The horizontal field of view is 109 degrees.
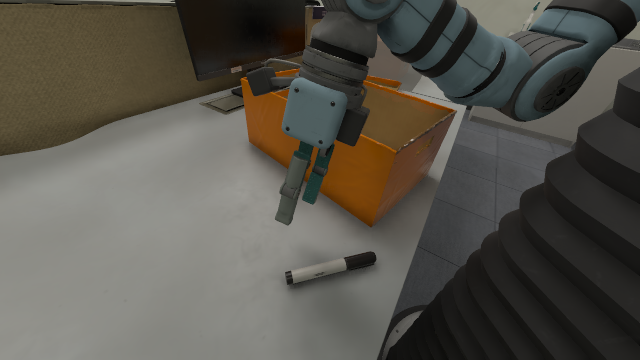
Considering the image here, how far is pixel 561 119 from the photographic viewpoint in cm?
235.0

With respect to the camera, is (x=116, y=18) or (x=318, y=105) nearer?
(x=318, y=105)

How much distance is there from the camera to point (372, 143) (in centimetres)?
32.9

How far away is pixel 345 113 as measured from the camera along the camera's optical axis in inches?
8.73

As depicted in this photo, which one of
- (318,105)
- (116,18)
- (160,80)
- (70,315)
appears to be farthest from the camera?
(160,80)

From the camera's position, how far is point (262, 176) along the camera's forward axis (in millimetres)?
495

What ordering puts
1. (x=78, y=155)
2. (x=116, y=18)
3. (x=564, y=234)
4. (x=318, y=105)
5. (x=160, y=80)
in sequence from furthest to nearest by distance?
(x=160, y=80) → (x=116, y=18) → (x=78, y=155) → (x=564, y=234) → (x=318, y=105)

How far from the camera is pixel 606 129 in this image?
0.20m

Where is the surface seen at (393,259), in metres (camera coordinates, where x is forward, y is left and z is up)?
(0.361, -0.115, -0.124)

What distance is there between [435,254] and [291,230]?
116.1 centimetres

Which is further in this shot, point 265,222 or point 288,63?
point 265,222

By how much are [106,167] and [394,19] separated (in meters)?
0.59

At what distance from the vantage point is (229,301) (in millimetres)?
294

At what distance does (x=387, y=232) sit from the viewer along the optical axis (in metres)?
0.40

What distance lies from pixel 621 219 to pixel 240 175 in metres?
0.52

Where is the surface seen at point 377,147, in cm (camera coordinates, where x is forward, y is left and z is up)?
(32.7, -8.1, 4.6)

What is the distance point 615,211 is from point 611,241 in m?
0.03

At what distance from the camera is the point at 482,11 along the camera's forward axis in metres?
2.59

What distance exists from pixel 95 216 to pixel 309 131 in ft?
1.35

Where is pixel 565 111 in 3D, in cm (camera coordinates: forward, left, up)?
(230.5, -245.3, 68.5)

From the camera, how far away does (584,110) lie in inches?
87.86

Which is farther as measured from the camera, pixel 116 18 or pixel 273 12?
pixel 273 12

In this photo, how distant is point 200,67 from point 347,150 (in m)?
0.58
